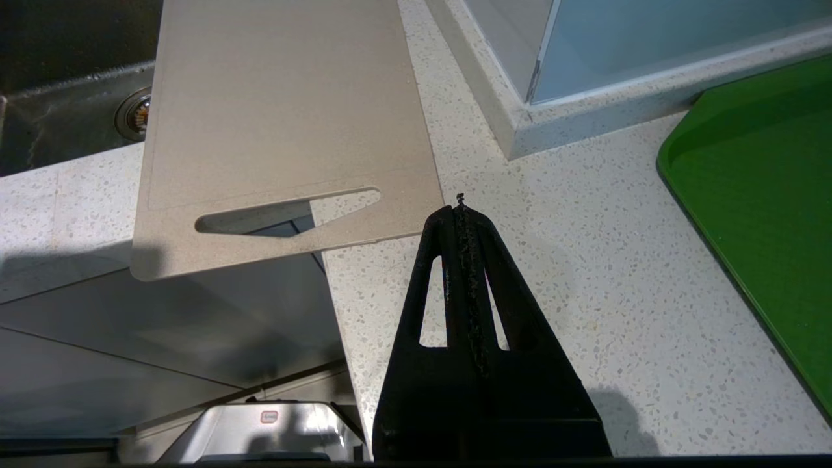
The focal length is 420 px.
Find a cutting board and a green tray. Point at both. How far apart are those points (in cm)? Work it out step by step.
Cutting board: at (287, 119), depth: about 37.3 cm
Green tray: at (746, 148), depth: about 34.7 cm
Difference across the image: about 39.4 cm
Depth difference = 37.3 - 34.7 = 2.6 cm
Total distance = sqrt(difference across the image^2 + depth difference^2) = sqrt(39.4^2 + 2.6^2) = 39.5 cm
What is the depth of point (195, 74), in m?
0.40
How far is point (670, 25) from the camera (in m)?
0.28
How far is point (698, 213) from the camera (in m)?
0.32
